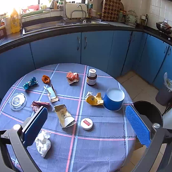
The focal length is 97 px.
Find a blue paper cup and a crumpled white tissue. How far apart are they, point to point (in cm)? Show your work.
Blue paper cup: at (114, 101), depth ≈ 31.2 cm
Crumpled white tissue: at (43, 143), depth ≈ 21.1 cm
Offset in the image plane ≈ 24.2 cm
Depth offset = 31.2 - 21.1 = 10.1 cm
Straight-line distance = √(offset in the image plane² + depth offset²) = √(24.2² + 10.1²) = 26.2 cm
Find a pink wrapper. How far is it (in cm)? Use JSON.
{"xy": [38, 104], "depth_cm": 32.7}
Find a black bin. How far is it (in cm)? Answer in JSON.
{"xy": [147, 112], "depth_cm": 46.3}
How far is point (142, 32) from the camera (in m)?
1.15
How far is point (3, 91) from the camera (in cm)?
51.1
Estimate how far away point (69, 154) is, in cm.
21.0
